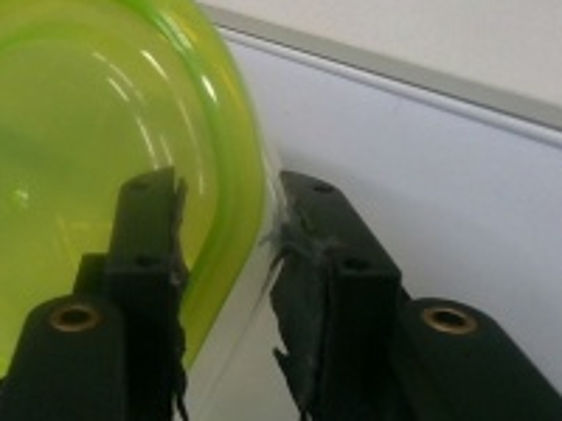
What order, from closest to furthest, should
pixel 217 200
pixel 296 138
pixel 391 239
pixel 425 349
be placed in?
1. pixel 425 349
2. pixel 217 200
3. pixel 391 239
4. pixel 296 138

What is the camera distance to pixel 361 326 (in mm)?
78

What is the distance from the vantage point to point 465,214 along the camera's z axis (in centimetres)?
18.8

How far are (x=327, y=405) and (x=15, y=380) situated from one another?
0.134ft

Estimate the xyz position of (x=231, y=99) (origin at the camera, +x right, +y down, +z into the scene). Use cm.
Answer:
(-0.9, -2.0, 11.2)

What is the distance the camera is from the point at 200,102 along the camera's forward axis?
112 mm

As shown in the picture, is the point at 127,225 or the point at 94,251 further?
the point at 94,251

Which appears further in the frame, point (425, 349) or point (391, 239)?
point (391, 239)

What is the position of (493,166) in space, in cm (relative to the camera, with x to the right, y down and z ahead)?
(6.1, -1.3, 19.5)

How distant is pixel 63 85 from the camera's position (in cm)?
12.2

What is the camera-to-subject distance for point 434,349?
0.231 feet

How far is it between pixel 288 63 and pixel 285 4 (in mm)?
21

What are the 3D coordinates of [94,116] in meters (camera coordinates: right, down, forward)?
(-0.038, -0.019, 0.119)

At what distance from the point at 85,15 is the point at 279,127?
9.6cm

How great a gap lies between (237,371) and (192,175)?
0.248 feet

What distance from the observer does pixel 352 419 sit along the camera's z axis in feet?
0.27

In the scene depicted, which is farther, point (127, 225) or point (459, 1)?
point (459, 1)

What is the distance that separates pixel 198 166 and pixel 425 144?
11.1 centimetres

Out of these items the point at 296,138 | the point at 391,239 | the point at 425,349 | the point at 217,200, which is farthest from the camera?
the point at 296,138

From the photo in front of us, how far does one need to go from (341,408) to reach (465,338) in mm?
19

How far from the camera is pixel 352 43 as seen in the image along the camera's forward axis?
0.680ft

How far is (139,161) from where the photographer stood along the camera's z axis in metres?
0.11

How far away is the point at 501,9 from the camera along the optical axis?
0.21 metres
